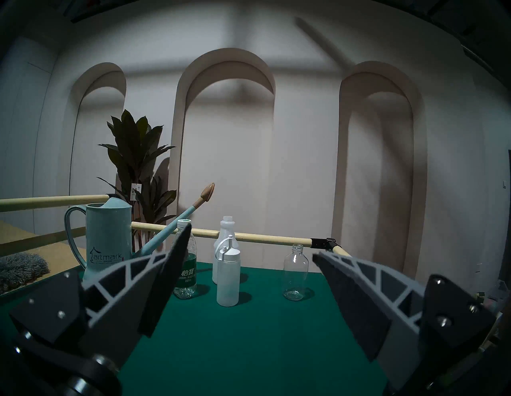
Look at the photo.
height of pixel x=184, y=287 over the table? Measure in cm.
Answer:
3.3 centimetres.
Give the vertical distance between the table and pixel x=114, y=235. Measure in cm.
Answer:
14.2 centimetres.
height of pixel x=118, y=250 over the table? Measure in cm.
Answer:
10.2 centimetres.
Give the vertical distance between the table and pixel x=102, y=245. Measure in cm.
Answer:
12.0 centimetres.
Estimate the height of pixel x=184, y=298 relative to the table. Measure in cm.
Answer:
0.0 centimetres.
